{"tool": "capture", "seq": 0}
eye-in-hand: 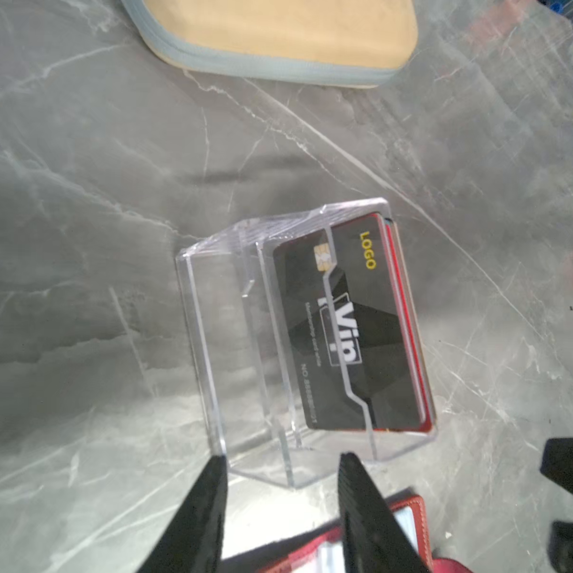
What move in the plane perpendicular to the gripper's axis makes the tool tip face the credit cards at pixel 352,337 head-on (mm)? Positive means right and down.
[30, -3]
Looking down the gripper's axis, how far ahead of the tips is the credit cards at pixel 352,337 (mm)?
59
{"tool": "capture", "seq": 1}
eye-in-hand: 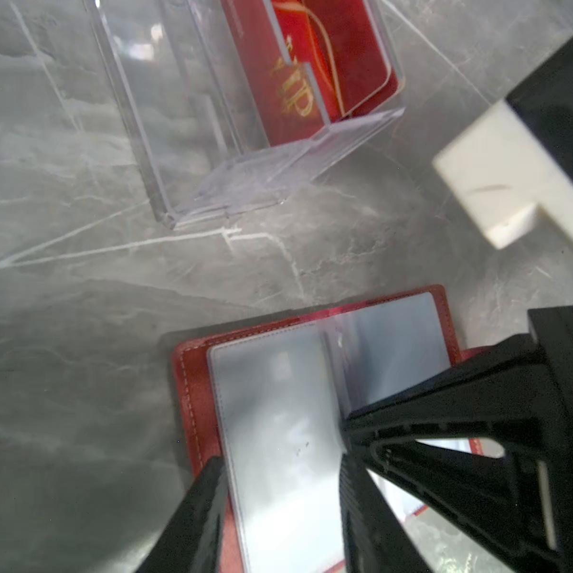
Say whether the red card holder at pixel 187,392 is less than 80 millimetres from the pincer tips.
yep
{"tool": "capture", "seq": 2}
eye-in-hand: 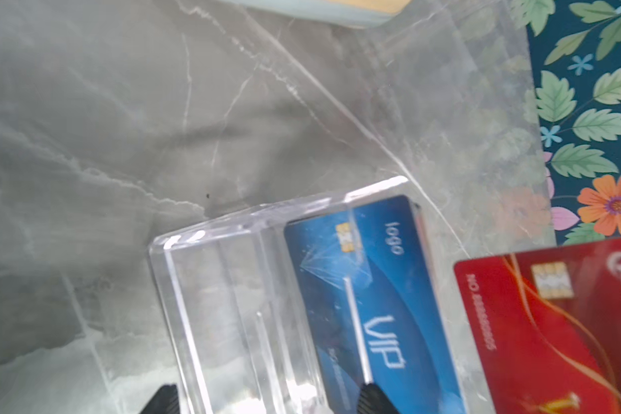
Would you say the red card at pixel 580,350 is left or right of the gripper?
right
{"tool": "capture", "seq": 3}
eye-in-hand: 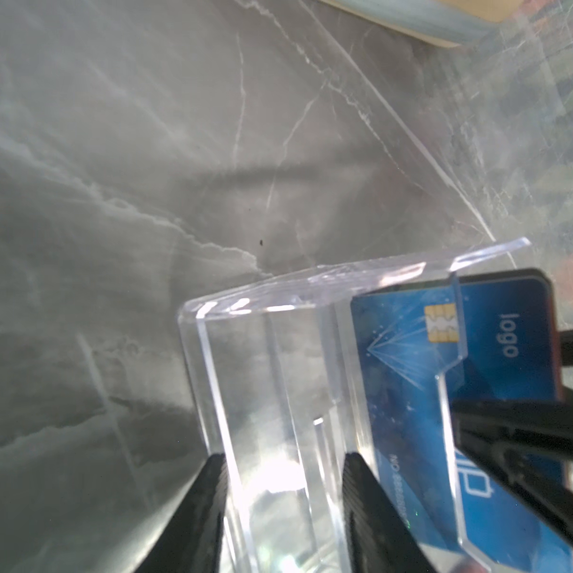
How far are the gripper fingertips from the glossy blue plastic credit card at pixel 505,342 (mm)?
70
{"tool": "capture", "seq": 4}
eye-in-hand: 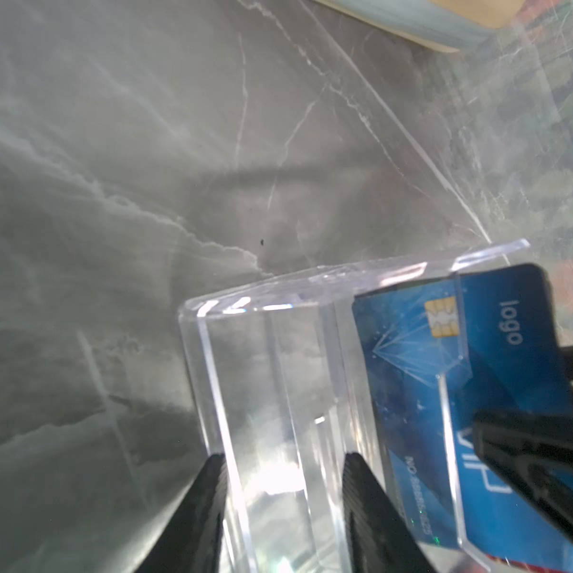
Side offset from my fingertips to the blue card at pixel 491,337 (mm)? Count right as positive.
56
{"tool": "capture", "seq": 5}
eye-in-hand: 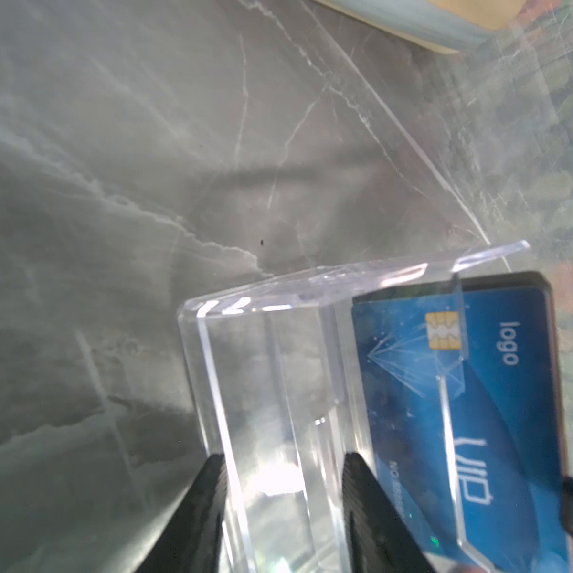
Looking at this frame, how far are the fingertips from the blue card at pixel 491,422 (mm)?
61
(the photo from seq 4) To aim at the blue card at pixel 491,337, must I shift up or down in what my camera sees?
up
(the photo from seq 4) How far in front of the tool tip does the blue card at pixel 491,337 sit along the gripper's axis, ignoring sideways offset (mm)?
10
